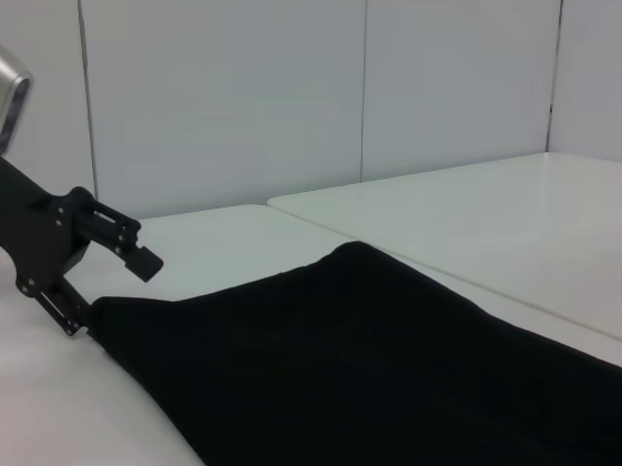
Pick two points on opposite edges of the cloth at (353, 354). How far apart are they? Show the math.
Real span ≈ 31.2 cm
Edge pixels: (111, 354), (584, 354)
Apparent span = 584 - 111 = 473 px
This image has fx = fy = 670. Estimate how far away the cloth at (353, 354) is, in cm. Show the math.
Depth = focal length * real span / apparent span = 670 * 31.2 / 473 = 44.2 cm
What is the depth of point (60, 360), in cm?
45.7
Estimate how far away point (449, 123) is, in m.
1.06
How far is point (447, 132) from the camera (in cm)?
106.1
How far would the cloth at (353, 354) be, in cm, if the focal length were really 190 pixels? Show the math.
Depth = focal length * real span / apparent span = 190 * 31.2 / 473 = 12.5 cm
